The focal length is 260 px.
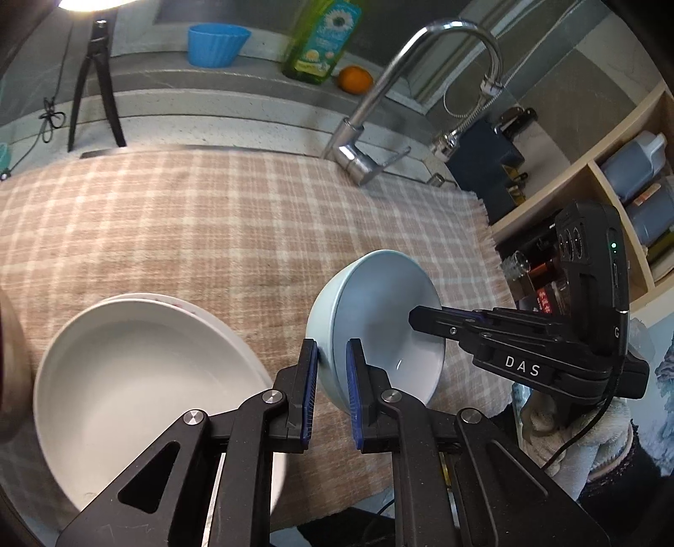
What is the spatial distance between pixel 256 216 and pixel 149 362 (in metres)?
0.179

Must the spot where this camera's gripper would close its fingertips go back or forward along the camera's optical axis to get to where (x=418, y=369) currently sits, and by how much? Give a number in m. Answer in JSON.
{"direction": "forward", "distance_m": 0.038}

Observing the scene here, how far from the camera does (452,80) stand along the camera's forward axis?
47.5cm

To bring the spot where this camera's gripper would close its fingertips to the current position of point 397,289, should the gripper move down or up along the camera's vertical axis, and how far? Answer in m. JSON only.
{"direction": "up", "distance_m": 0.028}

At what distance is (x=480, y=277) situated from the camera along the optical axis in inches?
17.12

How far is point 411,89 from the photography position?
1.809ft

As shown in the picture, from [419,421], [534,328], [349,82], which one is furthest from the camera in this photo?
[349,82]

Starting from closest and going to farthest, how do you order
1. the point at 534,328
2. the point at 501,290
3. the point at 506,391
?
the point at 534,328
the point at 506,391
the point at 501,290

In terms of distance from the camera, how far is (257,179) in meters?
0.288

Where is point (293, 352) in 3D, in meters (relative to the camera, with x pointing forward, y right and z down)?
(0.222, -0.034, 0.065)

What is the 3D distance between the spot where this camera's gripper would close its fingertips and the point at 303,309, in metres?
0.118

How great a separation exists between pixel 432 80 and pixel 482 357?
0.728 metres

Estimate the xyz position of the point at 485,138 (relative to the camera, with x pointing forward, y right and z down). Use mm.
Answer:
(483, 374, -346)

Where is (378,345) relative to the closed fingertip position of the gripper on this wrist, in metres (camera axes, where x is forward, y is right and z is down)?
(0.038, 0.031, 0.010)

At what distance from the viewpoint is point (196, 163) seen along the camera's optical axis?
25.7 centimetres

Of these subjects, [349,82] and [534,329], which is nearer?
[534,329]

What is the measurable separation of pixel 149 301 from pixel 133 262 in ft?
0.267

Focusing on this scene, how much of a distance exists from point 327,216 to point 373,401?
10.27 inches

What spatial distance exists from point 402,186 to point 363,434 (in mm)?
437

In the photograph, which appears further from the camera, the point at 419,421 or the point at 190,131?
the point at 190,131

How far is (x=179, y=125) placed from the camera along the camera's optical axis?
1.007 feet

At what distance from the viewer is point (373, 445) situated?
0.064 m

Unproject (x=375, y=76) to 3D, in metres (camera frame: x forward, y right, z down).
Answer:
(0.480, 0.105, -0.493)

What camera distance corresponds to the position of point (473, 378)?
0.321 m

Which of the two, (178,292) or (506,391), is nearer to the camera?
(178,292)

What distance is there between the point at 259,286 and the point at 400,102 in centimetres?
60.0

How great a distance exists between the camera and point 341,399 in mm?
118
